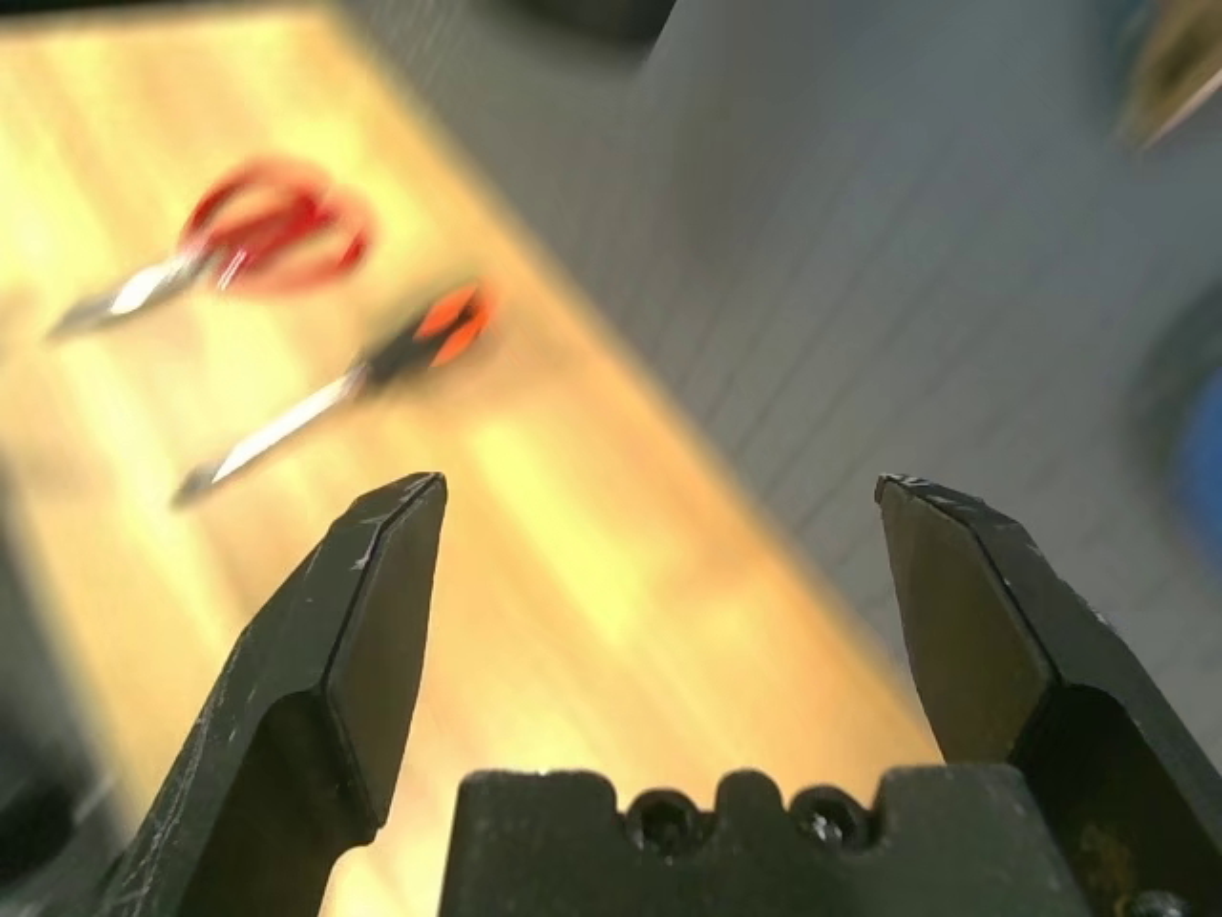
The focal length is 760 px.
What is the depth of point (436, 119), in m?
0.48
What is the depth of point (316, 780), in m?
0.08
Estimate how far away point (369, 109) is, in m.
0.51
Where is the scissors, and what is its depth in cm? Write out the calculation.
Location: (440, 333)
Edges: (175, 500), (492, 298)
Apparent size = sqrt((492 - 175)**2 + (500 - 298)**2) = 376 px
True size ~ 18.6 cm
Depth = focal length * true size / apparent size = 760 * 18.6 / 376 = 37.6 cm
